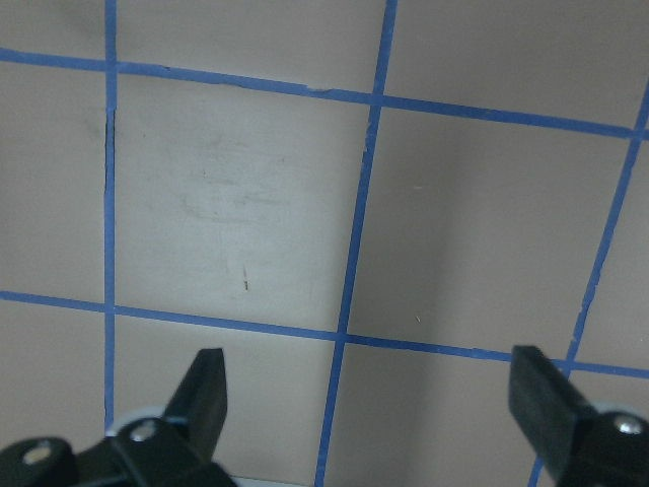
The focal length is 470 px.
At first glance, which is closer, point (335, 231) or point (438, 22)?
point (438, 22)

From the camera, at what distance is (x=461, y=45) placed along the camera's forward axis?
0.409m

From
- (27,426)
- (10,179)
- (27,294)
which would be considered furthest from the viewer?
(27,426)

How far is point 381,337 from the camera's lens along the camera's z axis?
1.596 ft

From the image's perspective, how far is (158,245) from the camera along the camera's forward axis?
464 millimetres

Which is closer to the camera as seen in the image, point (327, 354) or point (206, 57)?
point (206, 57)

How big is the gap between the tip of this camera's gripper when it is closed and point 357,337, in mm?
333

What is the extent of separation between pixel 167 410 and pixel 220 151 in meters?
0.356

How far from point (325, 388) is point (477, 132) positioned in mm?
299

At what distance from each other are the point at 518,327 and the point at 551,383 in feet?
1.277

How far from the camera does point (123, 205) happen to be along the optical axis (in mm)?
454

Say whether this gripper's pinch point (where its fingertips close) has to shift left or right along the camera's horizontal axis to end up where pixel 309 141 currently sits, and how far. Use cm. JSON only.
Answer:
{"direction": "left", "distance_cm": 3.3}

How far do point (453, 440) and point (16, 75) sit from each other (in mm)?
563

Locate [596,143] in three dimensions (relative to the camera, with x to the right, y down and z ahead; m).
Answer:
(0.240, -0.089, 0.430)

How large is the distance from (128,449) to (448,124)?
1.289 feet

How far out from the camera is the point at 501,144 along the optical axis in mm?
432

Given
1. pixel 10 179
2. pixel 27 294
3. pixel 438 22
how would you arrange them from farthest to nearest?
pixel 27 294, pixel 10 179, pixel 438 22

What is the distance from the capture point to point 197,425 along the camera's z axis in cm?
11.6

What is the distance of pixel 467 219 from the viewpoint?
451 mm

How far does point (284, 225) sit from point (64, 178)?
0.212m

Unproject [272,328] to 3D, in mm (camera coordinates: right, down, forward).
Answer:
(-62, 88, 486)

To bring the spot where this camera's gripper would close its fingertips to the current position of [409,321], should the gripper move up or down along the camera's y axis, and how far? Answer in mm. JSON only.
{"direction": "down", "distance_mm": 42}

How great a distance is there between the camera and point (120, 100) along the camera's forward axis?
427mm

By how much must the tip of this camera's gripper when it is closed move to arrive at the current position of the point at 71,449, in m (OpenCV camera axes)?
(-0.066, 0.005, -0.060)

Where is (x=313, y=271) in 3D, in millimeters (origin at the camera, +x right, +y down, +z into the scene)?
(-19, 29, 468)

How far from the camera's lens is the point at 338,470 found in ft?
1.749

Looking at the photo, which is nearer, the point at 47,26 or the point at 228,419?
the point at 47,26
